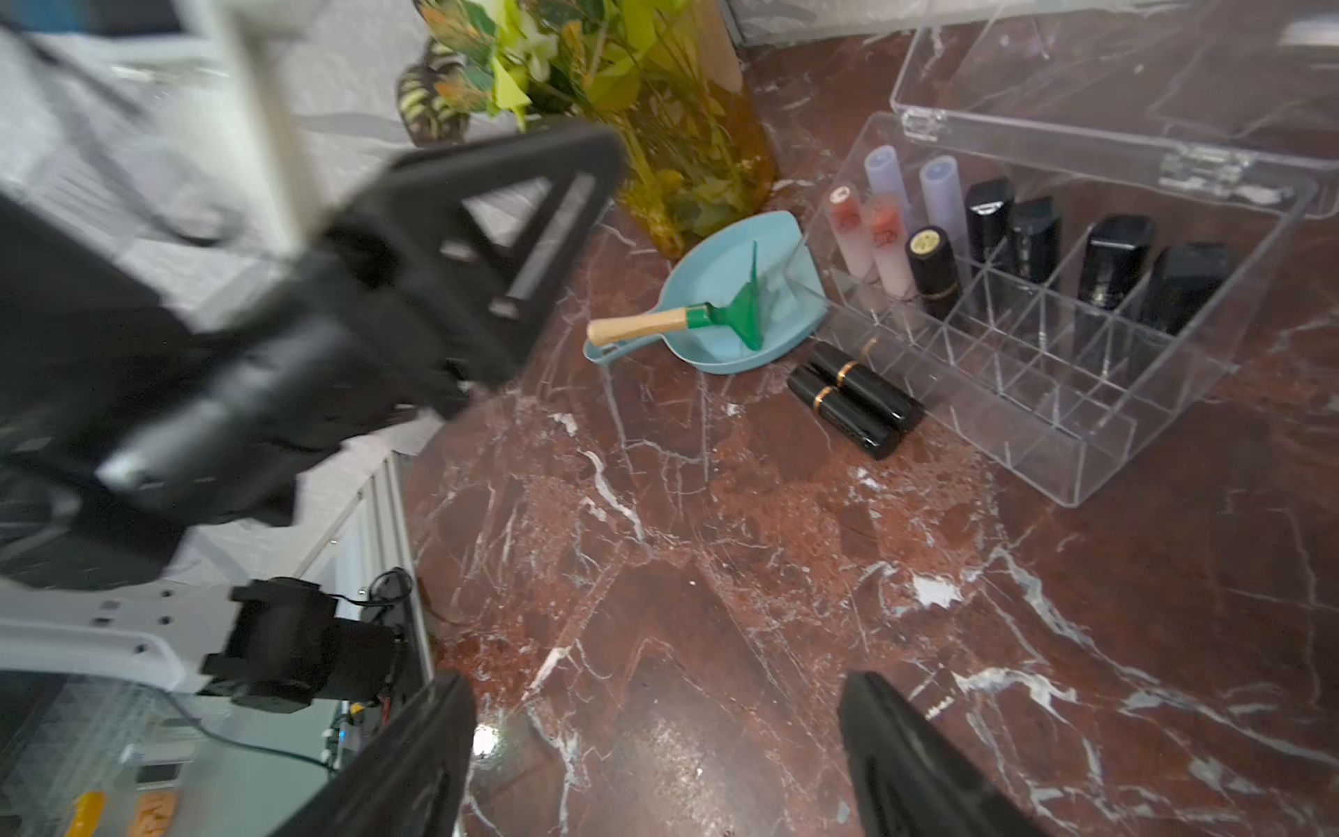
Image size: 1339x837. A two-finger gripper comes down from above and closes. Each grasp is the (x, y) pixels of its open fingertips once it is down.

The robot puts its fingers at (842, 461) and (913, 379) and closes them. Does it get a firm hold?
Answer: Yes

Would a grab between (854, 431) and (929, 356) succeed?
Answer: No

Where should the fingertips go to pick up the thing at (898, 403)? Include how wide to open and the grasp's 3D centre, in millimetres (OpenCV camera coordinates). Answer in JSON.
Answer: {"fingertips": [[817, 438], [885, 365]], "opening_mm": 61, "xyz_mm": [127, -12, 303]}

